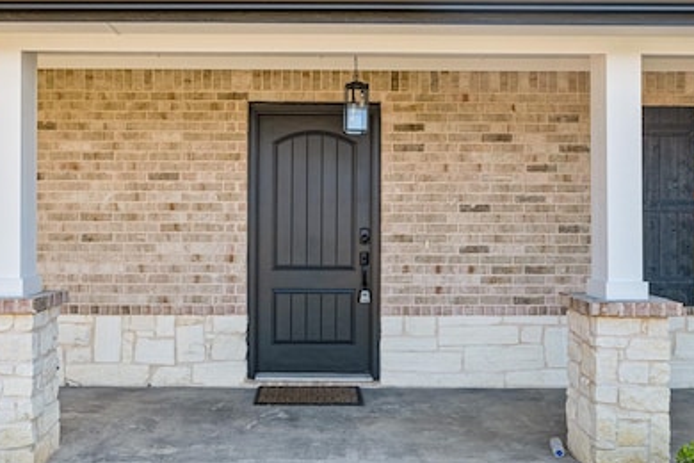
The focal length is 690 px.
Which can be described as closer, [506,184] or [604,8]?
[604,8]

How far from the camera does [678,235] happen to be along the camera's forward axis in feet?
18.8

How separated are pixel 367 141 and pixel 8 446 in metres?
3.41

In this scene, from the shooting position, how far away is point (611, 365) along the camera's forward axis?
3.92 m

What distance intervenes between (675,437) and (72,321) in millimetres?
4522

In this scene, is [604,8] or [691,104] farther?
[691,104]

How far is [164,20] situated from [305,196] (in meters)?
2.34

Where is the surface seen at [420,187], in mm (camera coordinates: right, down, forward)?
(605, -362, 5677)

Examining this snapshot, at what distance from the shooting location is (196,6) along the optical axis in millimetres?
3550

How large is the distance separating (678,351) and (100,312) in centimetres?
477

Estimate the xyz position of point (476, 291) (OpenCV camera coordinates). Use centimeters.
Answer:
(106, 49, 572)

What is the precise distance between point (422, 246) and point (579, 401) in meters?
1.90

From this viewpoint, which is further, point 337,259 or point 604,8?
point 337,259

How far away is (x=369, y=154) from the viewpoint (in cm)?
569

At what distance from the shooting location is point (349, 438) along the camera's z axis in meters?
4.45

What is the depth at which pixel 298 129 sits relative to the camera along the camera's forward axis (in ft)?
18.6

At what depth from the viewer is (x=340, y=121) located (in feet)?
18.6

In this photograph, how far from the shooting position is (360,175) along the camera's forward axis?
5703mm

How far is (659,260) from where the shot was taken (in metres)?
5.73

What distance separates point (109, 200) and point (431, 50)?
3.00 m

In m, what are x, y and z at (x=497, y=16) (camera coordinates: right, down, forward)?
(0.79, -1.14, 3.64)
